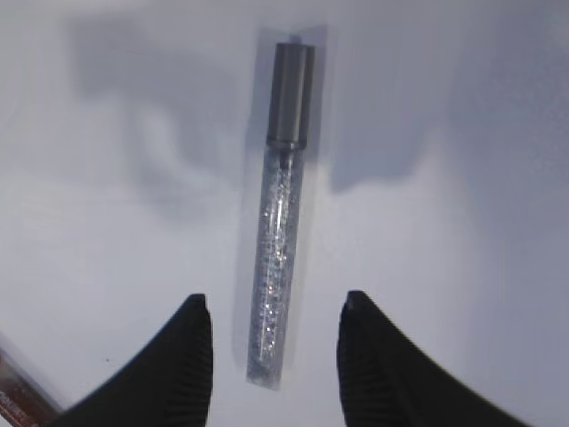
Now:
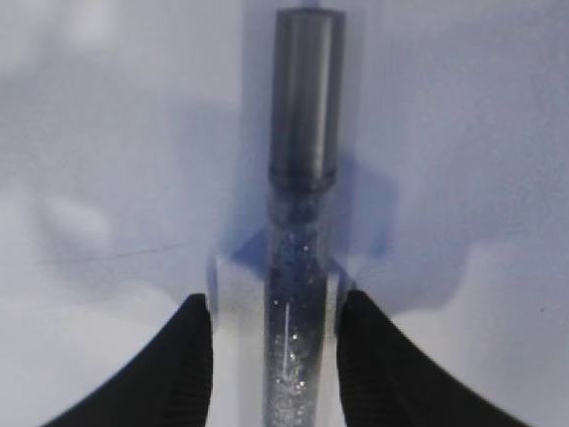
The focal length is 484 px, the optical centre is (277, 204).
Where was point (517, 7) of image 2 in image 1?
[411, 53]
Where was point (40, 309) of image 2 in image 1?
[102, 238]
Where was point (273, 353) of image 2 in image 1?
[261, 266]
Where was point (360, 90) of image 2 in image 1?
[324, 96]
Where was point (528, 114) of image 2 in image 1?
[421, 116]
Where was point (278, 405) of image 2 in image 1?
[262, 307]
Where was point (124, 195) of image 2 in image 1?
[173, 156]
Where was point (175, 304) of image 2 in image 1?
[197, 237]
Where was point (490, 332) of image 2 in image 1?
[405, 264]
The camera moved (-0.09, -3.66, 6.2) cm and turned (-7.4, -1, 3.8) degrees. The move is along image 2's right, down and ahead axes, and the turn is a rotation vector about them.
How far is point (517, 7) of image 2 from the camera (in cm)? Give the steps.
Same point in image 1: (411, 53)
Lens distortion: small
With the camera's turn undone = (411, 53) rotated by (7.4, 1, -3.8) degrees = (414, -29)
Shift in x = 414 - 517 = -103 px
Pixels from centre = 414 - 277 = 137 px
Depth = (focal length * move right - pixels from centre * move ahead) / shift = (484 * (-0.09) - 137 * 6.2) / (-103) = (-43.56 - 849.4) / (-103) = -892.96 / (-103) = 8.7 cm
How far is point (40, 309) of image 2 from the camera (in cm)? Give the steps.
Same point in image 1: (102, 238)
Lens distortion: small
With the camera's turn undone = (102, 238) rotated by (7.4, 1, -3.8) degrees = (112, 187)
Shift in y = 187 - 309 = -122 px
Pixels from centre = 187 - 204 = -17 px
Depth = (focal length * move down - pixels from centre * move ahead) / shift = (484 * (-3.66) - (-17) * 6.2) / (-122) = (-1771.44 - (-105.4)) / (-122) = -1666.04 / (-122) = 13.7 cm
